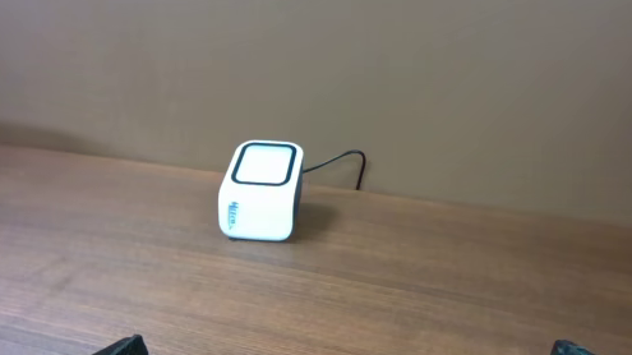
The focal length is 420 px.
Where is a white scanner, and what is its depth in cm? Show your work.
Position in the image: (258, 196)
Edge pixels: (222, 187), (299, 193)
Span in pixels = √((299 - 222)² + (193 - 187)²) = 77 px
Physical span ≈ 9.2 cm
Depth = focal length × physical span / span in pixels = 420 × 9.2 / 77 = 50.2 cm
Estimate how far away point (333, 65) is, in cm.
58.1
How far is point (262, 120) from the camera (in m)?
0.642
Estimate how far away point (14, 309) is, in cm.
37.1
